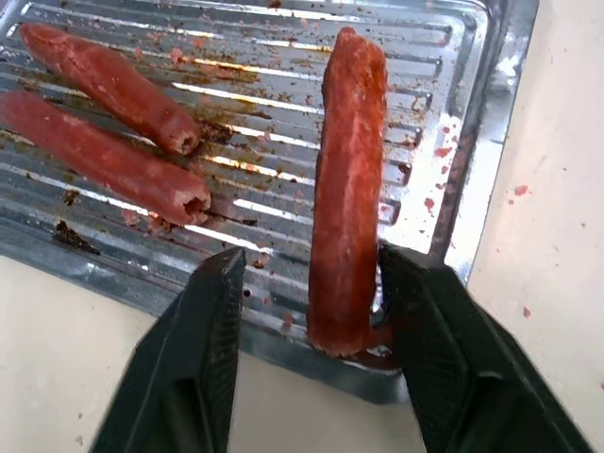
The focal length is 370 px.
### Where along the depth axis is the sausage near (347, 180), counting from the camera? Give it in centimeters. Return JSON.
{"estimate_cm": 9.9}

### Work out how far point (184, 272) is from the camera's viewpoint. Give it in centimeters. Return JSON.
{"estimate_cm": 11.9}

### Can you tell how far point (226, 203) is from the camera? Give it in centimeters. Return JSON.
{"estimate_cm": 12.4}

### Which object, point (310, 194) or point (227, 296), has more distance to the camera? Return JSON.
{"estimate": "point (310, 194)"}

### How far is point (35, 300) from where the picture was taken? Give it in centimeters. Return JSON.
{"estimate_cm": 13.5}

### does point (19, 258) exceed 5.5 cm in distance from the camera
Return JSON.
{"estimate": true}

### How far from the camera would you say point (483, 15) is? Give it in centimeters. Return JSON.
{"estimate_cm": 12.3}

